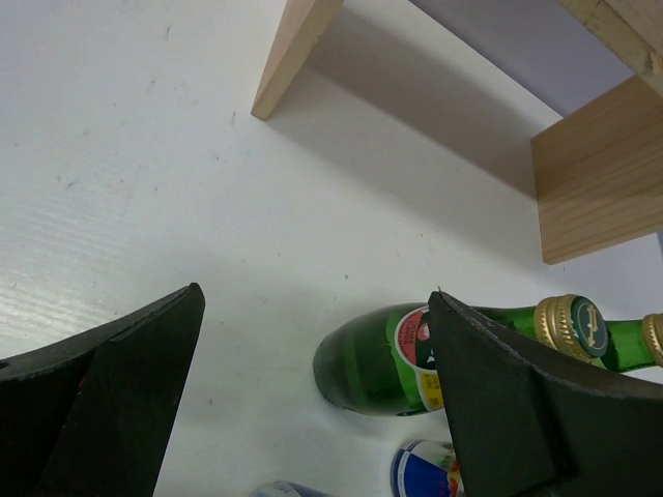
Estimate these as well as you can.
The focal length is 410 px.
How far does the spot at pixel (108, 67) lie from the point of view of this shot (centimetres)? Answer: 29.1 centimetres.
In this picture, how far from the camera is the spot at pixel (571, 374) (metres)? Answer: 0.075 metres.
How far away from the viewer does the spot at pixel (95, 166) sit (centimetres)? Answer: 26.6 centimetres.
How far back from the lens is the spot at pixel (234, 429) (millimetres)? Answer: 257 millimetres.
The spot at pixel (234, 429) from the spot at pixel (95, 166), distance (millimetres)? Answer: 194 millimetres.
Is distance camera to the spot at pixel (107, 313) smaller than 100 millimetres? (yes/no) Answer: No.
